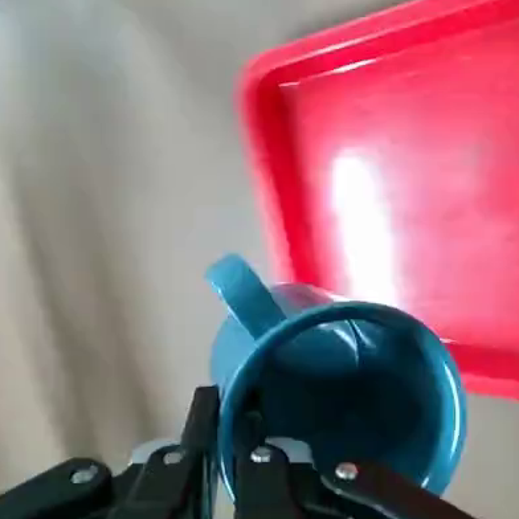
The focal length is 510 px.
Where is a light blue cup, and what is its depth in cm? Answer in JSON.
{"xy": [355, 380], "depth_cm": 17.6}
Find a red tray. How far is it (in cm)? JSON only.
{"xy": [466, 148], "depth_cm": 33.4}
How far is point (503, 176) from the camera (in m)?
0.325
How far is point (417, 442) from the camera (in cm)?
15.1
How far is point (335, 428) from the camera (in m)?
0.171
